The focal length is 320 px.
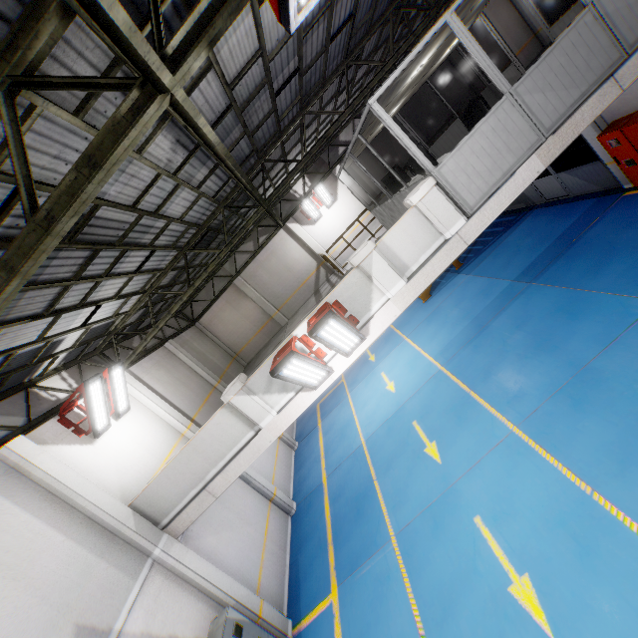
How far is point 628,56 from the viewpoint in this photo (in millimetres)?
6055

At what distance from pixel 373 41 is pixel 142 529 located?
51.0 feet

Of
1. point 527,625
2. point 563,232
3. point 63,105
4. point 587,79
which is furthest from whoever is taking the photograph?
point 563,232

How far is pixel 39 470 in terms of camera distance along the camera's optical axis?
6.73 metres

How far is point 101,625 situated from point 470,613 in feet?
21.5

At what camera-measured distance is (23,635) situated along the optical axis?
5012mm

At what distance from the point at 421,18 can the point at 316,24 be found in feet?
33.8

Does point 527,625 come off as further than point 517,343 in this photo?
No

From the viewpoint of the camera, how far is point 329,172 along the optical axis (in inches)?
679

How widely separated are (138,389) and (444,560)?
32.5ft

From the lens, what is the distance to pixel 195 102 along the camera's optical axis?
5.36m

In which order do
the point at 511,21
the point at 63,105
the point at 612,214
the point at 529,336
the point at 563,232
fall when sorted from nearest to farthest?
the point at 63,105 → the point at 529,336 → the point at 612,214 → the point at 563,232 → the point at 511,21

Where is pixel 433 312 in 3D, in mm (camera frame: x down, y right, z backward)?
(-301, 5295, -14797)

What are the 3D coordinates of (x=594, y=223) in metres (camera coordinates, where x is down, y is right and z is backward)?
(-3.07, 8.90, -10.30)

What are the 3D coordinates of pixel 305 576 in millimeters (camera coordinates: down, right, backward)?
(7340, -383, -9086)

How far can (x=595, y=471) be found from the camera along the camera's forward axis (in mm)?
5520

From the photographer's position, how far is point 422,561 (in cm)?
676

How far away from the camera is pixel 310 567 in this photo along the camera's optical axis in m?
9.19

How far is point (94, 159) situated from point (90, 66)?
144cm

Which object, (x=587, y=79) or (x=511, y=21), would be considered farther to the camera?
(x=511, y=21)

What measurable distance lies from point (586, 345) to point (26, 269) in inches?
396

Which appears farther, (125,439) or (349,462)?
(349,462)

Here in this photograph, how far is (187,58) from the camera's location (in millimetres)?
2746
